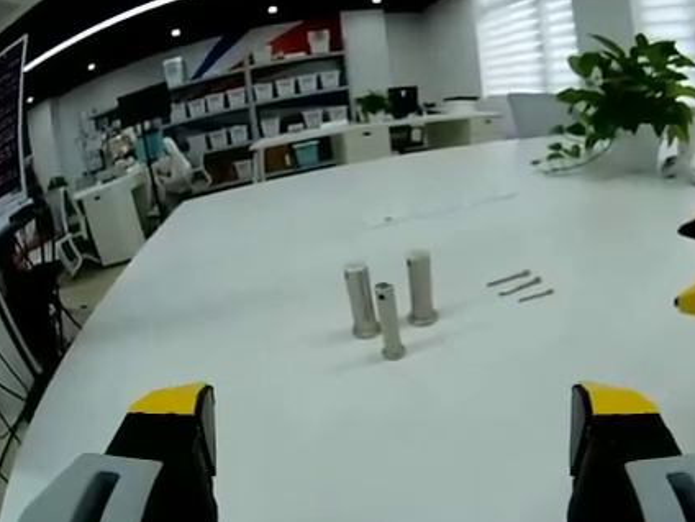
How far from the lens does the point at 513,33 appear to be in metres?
2.90

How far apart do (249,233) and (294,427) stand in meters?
0.45

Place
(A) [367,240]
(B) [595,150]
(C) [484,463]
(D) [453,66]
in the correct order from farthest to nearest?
(D) [453,66] > (B) [595,150] > (A) [367,240] > (C) [484,463]

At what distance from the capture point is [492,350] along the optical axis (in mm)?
249

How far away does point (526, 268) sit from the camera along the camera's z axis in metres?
0.35

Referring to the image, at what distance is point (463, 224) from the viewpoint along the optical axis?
49.7 centimetres

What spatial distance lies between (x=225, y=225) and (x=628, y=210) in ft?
2.49

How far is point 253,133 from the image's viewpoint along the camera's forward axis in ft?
15.54

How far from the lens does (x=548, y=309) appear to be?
0.28 metres

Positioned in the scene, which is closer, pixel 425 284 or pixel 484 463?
pixel 484 463

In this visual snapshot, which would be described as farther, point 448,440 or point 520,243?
point 520,243

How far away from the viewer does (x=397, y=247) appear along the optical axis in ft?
1.50

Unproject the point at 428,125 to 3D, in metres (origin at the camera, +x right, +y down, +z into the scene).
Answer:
(0.919, -1.557, 3.709)

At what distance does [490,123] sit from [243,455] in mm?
3385

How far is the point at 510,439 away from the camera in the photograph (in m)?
0.17

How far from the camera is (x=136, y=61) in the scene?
4.18 metres

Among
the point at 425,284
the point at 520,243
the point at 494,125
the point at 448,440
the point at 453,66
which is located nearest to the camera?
the point at 448,440

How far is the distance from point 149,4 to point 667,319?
185.21 inches

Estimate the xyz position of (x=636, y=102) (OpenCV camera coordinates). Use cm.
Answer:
(65.6, -35.6, 52.5)

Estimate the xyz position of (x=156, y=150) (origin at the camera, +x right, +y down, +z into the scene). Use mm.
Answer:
(-2116, -1152, 3244)

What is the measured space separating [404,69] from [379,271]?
5.53 metres

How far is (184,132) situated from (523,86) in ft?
15.29

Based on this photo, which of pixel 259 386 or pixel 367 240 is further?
pixel 367 240
